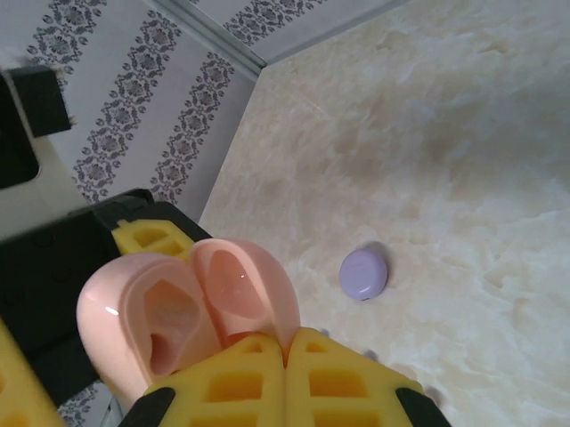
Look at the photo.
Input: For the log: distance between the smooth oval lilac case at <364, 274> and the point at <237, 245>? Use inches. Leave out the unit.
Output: 10.2
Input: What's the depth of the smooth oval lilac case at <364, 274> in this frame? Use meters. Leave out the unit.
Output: 0.319
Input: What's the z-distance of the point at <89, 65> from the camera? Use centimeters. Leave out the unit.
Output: 63.3
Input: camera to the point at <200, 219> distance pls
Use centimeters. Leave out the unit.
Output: 70.8
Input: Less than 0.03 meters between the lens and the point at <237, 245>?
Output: no
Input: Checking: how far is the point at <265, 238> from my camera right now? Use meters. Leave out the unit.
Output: 0.501
